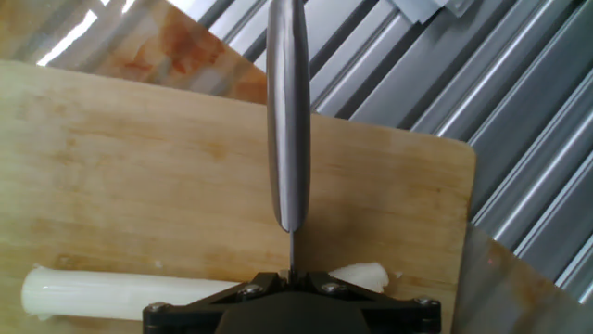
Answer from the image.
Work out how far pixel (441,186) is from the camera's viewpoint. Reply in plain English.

Relative to the camera, pixel (441,186) sits at a depth of 28.7 cm.

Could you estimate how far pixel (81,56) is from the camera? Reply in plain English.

Pixel (81,56) sits 29.5 cm from the camera.

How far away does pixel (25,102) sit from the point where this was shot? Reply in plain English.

Pixel (25,102) has a depth from the camera of 27.2 cm.

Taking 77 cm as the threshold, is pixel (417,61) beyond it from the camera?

No

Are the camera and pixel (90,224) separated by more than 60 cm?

No

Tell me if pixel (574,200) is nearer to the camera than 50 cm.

Yes

